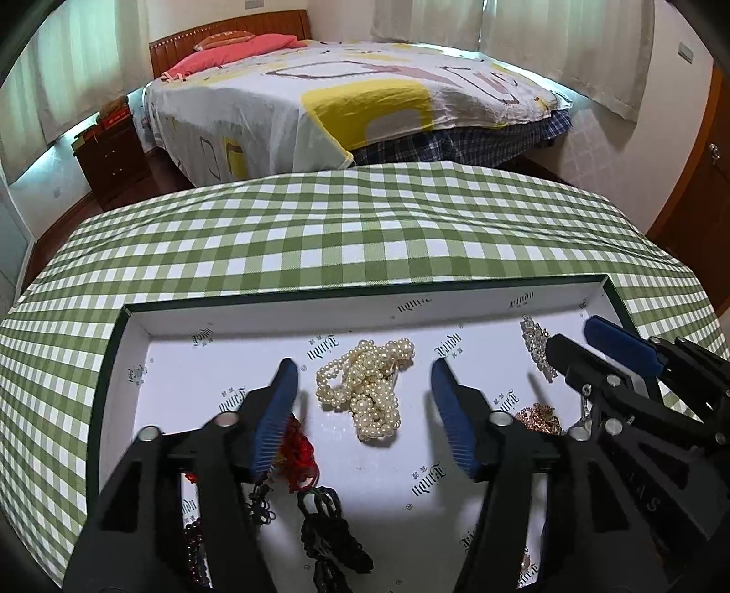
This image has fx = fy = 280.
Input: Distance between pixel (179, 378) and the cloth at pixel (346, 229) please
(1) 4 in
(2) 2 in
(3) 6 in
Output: 3
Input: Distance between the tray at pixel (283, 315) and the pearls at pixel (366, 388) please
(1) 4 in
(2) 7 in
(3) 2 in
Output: 3
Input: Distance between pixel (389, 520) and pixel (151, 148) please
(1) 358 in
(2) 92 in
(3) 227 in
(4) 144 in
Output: 2
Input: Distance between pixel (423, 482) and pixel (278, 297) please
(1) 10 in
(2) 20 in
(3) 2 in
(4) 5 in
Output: 4
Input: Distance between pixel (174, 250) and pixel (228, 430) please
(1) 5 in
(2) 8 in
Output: 2
